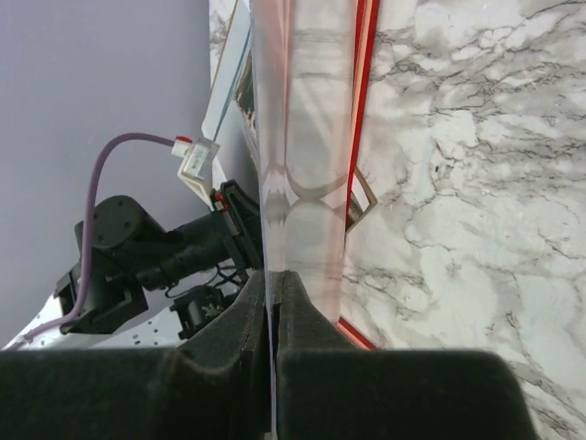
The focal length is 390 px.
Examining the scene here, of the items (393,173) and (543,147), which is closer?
(543,147)

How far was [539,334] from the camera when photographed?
28.5 cm

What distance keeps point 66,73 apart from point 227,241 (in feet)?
1.56

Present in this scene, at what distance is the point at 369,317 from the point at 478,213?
0.618 feet

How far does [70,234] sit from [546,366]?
76.1 cm

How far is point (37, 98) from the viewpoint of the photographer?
2.104 feet

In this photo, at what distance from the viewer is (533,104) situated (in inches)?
10.50

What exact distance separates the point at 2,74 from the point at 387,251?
25.43 inches

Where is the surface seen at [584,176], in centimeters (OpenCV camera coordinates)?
(18.7, -2.8, 24.7)

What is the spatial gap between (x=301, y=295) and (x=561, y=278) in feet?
0.80

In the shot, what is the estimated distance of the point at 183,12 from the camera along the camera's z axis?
72.1 cm

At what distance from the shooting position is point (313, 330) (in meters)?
0.09

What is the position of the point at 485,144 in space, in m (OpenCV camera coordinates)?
(0.149, -0.059, 0.300)

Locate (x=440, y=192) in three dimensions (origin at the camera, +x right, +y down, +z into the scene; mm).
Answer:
(130, -24, 341)

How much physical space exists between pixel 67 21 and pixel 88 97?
0.12 metres

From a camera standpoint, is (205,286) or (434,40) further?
(205,286)

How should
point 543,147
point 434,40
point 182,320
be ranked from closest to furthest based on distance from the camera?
point 543,147 → point 434,40 → point 182,320

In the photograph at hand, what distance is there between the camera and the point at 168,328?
569 millimetres

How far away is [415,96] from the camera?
349 millimetres

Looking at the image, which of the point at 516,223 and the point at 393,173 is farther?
the point at 393,173

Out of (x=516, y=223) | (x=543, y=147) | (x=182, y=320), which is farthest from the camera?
(x=182, y=320)

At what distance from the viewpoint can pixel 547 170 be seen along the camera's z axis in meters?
0.27

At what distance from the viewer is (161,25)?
0.71 m
